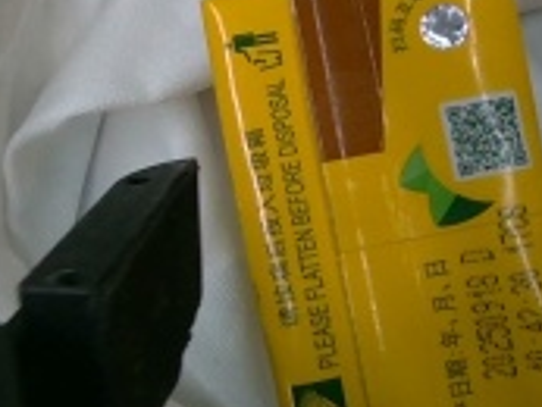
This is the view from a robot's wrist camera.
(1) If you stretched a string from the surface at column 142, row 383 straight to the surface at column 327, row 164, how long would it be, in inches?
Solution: 1.3 inches
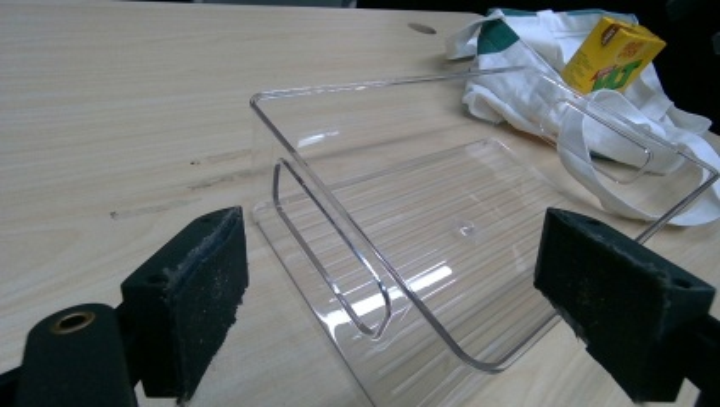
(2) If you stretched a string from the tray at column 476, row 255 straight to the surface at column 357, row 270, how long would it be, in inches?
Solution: 3.4 inches
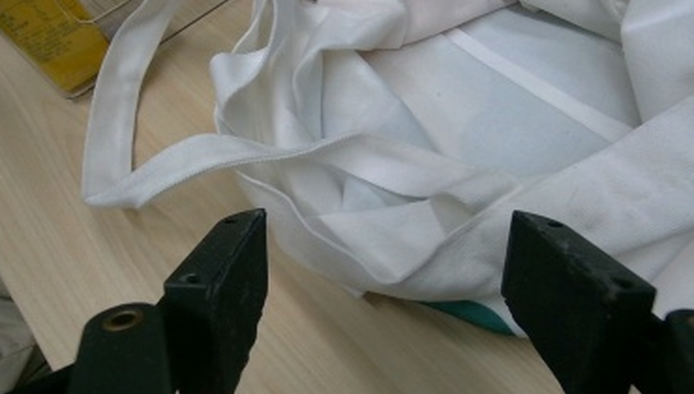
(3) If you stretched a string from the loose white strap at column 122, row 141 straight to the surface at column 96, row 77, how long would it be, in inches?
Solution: 2.3 inches
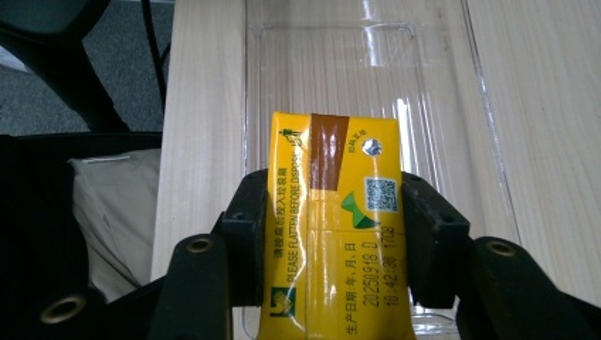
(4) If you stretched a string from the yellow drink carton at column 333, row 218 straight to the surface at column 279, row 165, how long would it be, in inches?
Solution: 0.8 inches
